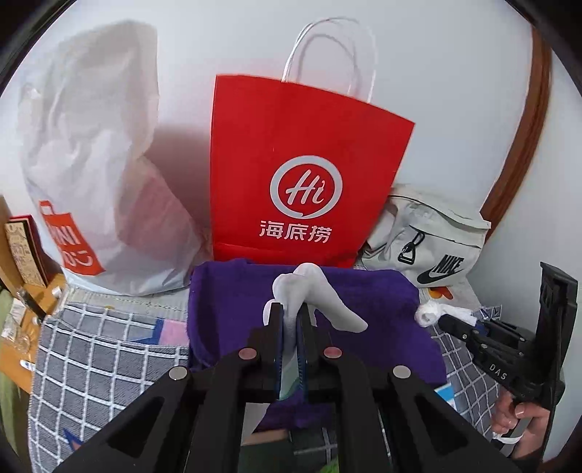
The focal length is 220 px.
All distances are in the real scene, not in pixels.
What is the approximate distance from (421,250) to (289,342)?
0.335 metres

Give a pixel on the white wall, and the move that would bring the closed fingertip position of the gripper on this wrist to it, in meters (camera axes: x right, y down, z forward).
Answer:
(437,91), offset (0.277, -0.335, 0.130)

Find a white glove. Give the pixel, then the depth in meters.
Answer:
(313, 291), 0.131 meters

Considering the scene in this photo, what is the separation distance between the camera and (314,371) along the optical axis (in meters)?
0.069

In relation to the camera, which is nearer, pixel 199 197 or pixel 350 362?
pixel 350 362

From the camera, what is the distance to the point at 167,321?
0.256 m

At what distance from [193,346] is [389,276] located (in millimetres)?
318

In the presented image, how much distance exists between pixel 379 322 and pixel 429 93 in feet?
1.376

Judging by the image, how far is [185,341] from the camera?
0.243 m

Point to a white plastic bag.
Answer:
[91, 163]

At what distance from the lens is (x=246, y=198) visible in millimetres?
257

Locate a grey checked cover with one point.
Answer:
(91, 345)

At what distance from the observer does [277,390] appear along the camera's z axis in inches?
2.49

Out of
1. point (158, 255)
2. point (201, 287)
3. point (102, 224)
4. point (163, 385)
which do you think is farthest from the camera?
point (201, 287)

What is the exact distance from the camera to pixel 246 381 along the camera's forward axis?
2.60 inches

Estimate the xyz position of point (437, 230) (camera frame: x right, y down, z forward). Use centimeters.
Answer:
(25.9, -4.0, 32.4)

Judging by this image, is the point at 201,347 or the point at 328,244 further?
the point at 328,244

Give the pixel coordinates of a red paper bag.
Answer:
(298,152)

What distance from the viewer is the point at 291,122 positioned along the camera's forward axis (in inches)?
7.76

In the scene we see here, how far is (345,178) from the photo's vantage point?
0.808ft

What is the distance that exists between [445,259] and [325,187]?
0.290 m

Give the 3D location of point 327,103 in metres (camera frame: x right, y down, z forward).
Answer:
(0.041, -0.150, 0.186)

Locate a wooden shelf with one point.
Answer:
(40, 291)
